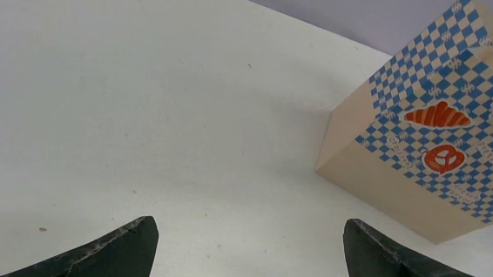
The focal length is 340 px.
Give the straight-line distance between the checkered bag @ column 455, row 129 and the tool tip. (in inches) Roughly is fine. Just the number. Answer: 15
